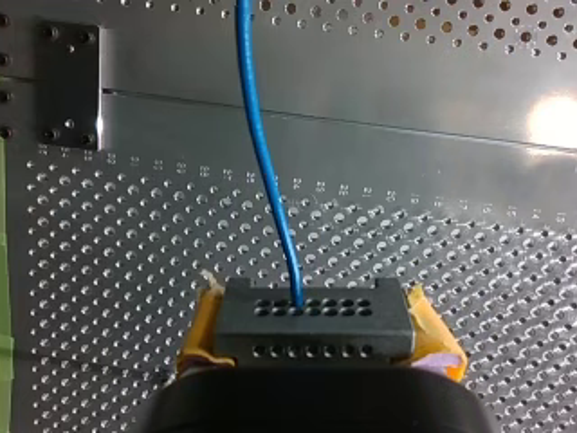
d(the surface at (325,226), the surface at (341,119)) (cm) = 9
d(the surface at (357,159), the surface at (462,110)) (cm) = 9
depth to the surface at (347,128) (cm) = 44
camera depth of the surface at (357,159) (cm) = 45
